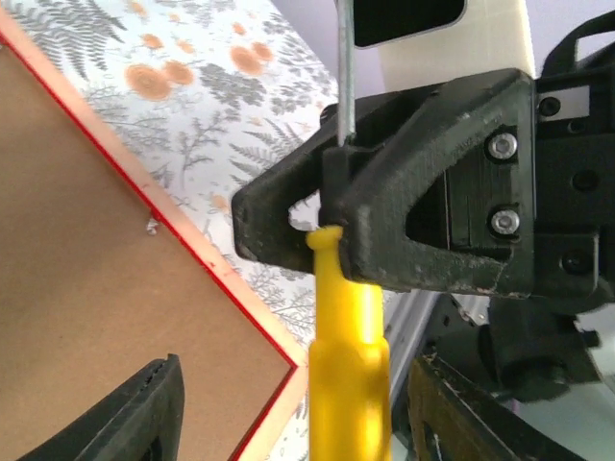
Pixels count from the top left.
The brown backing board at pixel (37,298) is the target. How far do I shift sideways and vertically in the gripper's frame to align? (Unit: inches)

5.7in left, 2.5in down

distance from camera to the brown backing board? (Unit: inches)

9.3in

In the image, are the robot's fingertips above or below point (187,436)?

above

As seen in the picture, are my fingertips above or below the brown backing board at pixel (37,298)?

below

